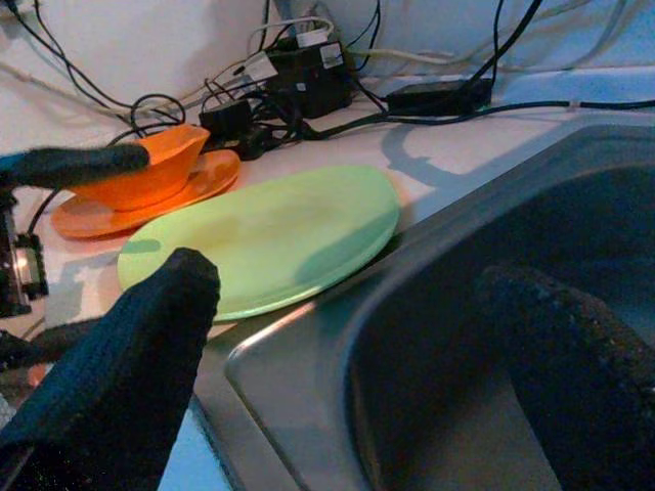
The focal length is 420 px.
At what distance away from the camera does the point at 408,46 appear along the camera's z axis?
0.59m

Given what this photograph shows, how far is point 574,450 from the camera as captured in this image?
0.228ft

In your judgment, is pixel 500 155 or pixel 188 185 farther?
pixel 188 185

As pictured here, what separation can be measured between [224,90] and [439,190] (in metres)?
0.59

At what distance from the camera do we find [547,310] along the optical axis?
7.6 cm

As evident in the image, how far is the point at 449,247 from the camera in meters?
0.28

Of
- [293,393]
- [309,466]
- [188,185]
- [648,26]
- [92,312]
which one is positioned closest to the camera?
[309,466]

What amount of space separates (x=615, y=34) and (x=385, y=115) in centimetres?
26.6

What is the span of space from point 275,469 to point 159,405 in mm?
109

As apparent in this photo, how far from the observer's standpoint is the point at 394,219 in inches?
11.58

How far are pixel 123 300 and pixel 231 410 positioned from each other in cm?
13.3

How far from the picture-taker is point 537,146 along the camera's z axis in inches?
14.96

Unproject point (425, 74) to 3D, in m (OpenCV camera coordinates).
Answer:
(0.143, -0.237, 0.589)

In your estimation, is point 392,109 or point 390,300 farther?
point 392,109

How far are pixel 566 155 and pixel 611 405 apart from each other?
1.137 feet

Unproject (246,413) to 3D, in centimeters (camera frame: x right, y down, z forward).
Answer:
(-3.6, 8.0, 18.6)

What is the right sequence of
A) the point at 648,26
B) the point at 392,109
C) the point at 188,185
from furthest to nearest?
the point at 392,109 > the point at 188,185 > the point at 648,26

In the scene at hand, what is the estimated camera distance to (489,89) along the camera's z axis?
498 millimetres

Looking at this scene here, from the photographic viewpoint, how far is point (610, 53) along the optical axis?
40.0 centimetres

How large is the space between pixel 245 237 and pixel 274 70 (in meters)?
0.45

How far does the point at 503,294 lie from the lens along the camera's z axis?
90mm

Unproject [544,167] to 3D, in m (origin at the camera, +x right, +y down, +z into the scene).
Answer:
(0.184, -0.060, 0.342)

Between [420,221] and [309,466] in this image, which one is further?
[420,221]
